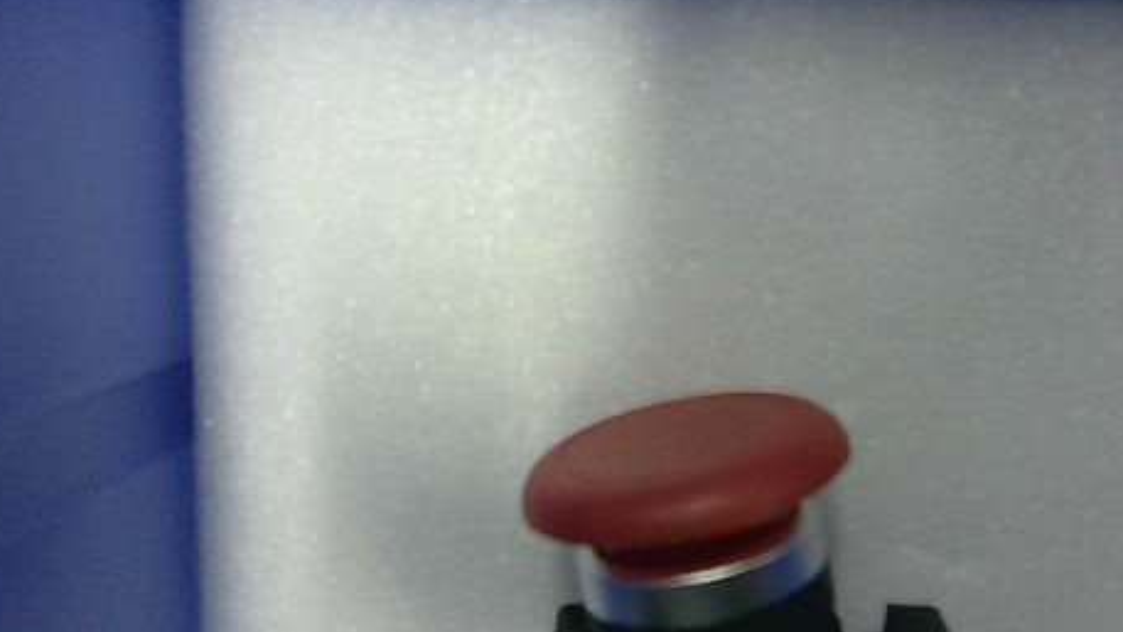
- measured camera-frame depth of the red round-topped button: 6in.
